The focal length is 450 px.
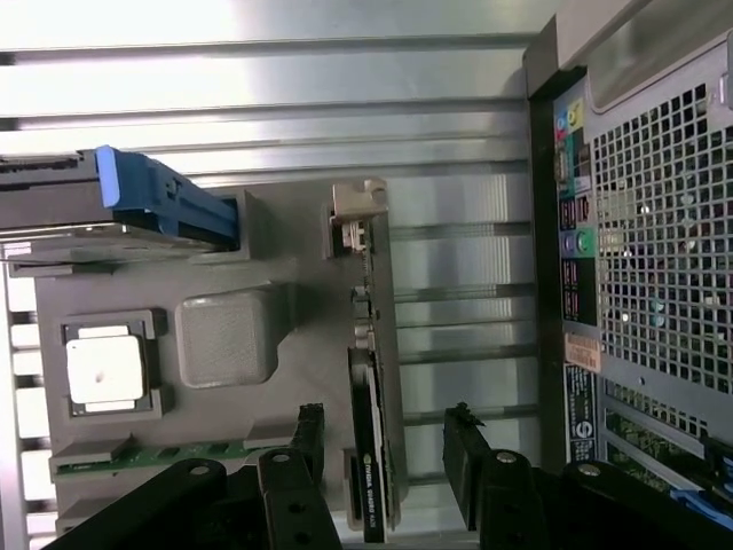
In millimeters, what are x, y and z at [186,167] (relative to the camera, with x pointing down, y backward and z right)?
(-70, -281, -112)

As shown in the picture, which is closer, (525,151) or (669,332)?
(669,332)

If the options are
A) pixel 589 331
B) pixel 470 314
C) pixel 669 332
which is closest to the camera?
pixel 669 332

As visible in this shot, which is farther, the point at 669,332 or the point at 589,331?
the point at 589,331

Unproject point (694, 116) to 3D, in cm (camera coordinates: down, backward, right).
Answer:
(-6.0, -16.3, 12.0)

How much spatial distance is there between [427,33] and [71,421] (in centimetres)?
31.9

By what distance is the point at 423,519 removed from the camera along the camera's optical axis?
29.3 centimetres

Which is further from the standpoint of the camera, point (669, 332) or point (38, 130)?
point (38, 130)

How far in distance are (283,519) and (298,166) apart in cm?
23.5

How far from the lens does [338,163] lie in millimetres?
284

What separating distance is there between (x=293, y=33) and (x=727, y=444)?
29.9 centimetres

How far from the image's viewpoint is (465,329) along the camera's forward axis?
0.952 feet

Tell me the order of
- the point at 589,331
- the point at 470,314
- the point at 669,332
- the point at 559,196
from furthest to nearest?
the point at 470,314, the point at 559,196, the point at 589,331, the point at 669,332

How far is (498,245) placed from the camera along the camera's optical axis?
0.947ft

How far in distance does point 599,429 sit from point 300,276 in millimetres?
207

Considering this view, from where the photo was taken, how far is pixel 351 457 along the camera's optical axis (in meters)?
0.271

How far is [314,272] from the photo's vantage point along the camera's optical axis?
0.281 m

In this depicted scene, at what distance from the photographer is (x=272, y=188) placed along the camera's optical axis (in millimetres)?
278

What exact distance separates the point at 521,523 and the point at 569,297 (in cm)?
20.9

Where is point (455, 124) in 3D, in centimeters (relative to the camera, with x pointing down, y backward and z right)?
(-9.9, -28.6, 5.7)

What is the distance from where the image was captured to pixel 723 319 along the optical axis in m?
0.158

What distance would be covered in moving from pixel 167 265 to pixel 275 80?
0.434ft

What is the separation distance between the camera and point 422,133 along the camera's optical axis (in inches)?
11.23
